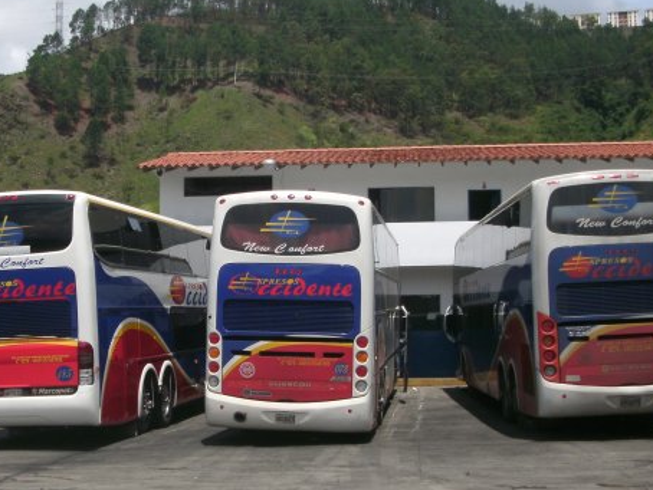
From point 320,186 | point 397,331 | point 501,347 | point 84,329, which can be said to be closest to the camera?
point 84,329

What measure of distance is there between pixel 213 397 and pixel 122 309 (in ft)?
7.04

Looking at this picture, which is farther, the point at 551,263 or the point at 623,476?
the point at 551,263

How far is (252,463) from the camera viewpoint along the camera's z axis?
12.5m

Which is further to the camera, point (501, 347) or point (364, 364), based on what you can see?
point (501, 347)

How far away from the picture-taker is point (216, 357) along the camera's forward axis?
46.0ft

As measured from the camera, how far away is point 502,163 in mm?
32585

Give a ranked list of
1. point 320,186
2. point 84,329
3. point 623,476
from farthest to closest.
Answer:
point 320,186 → point 84,329 → point 623,476

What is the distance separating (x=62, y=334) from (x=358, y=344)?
400 cm

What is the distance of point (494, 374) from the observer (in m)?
17.8

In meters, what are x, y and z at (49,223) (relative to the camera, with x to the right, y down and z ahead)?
(-3.77, -0.29, 13.77)

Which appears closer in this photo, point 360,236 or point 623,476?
point 623,476

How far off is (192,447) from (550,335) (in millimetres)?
5154

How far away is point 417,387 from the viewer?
93.6ft

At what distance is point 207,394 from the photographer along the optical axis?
46.2 feet

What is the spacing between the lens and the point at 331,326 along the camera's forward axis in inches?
544

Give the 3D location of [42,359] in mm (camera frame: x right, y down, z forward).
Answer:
(-3848, 1560, 13758)

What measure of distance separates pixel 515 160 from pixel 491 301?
588 inches

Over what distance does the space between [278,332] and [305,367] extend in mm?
596

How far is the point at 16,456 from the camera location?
44.9 ft

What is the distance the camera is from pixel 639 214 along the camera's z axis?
13.9m

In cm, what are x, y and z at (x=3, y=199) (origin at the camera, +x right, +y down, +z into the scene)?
(-444, -63, 1389)

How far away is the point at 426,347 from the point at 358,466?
18.7 metres
